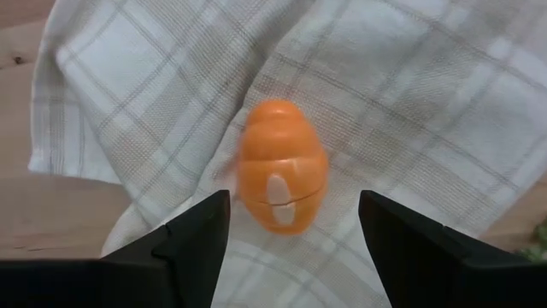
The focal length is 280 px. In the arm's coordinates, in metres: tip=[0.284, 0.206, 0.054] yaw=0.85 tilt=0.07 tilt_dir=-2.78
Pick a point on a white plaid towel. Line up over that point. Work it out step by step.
White plaid towel: at (413, 75)
Where the gripper would land: (300, 193)
Error right in the image ≈ 0.050 m
Error up in the image ≈ 0.048 m
Image right, in the arm's axes = (cos(yaw), sin(yaw)) = (cos(0.85), sin(0.85)) = (0.660, 0.751)
Image up, in the arm's axes = (-sin(yaw), cos(yaw)) = (-0.751, 0.660)
Move = error right × image right + error up × image up = 0.050 × (0.660, 0.751) + 0.048 × (-0.751, 0.660) = (-0.003, 0.069) m
New position = tip + move = (0.284, 0.206) + (-0.003, 0.069) = (0.281, 0.275) m
Length of the move = √((-0.003)² + 0.069²) = 0.069 m
Lined up before the move (within 0.02 m)? 0.069 ≥ 0.02, so no
